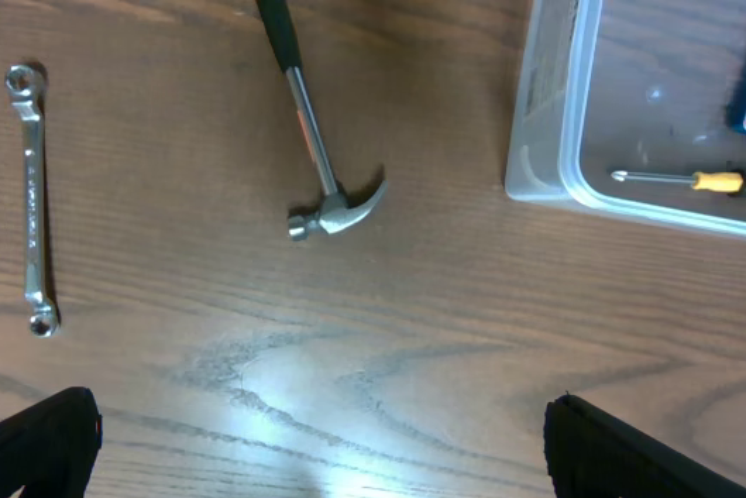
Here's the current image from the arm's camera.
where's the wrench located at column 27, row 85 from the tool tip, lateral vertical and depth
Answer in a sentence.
The gripper-frame move from the fingertips to the wrench located at column 27, row 85 is 18.3 cm left, 4.3 cm up and 22.7 cm forward.
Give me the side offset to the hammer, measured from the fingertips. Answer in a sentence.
Lining my fingers up with the hammer takes a sideways move of 0.7 cm right.
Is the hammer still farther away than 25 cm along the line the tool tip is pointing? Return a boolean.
false
